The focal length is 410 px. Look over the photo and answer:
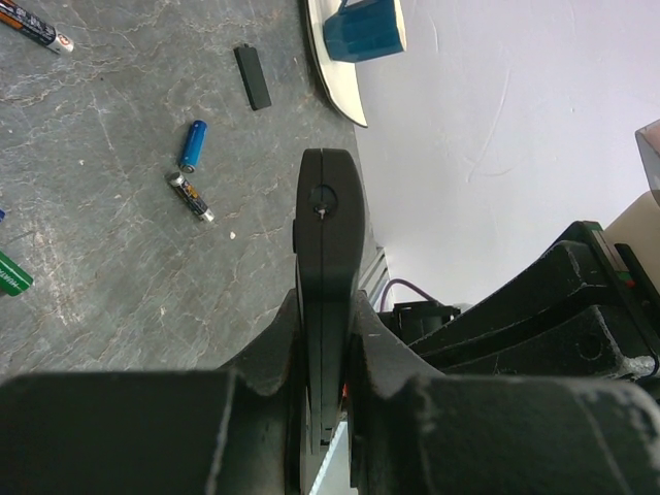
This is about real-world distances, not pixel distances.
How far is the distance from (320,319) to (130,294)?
184mm

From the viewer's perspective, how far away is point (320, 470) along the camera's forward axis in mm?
426

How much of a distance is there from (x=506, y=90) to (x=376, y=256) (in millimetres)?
371

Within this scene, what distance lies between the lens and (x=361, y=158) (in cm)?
78.8

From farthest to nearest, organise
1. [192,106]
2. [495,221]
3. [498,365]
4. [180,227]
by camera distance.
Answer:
[495,221]
[192,106]
[180,227]
[498,365]

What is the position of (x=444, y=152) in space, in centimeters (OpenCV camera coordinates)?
(20.0, -17.8, 74.6)

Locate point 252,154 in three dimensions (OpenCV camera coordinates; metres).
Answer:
(-0.079, -0.088, 0.377)

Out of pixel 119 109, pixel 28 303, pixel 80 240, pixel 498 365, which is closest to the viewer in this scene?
pixel 498 365

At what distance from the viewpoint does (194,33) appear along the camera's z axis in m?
0.313

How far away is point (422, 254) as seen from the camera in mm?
811

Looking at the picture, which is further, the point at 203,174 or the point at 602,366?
the point at 203,174

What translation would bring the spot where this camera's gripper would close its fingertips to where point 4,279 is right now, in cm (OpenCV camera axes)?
(-13.1, -0.7, 1.2)

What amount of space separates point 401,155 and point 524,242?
0.282 m

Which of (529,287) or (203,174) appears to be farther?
(203,174)

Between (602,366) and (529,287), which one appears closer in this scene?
(602,366)

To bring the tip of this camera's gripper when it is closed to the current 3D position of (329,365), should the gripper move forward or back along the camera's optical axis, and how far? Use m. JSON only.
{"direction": "back", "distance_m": 0.054}

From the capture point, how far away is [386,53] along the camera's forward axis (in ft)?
1.948

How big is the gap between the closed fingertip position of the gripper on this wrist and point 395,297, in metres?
0.723

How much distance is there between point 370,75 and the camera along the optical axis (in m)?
0.743

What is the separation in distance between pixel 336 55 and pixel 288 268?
37.3 centimetres

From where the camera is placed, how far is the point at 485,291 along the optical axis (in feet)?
2.615

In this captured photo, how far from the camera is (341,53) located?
608 mm

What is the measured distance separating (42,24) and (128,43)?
64 millimetres

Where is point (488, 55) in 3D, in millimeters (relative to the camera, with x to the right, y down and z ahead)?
(259, -330, 684)

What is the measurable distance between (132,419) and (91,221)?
0.699 feet

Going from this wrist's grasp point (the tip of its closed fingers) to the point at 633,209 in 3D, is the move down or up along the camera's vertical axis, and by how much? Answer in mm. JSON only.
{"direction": "up", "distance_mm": 34}

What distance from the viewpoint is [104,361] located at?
208 millimetres
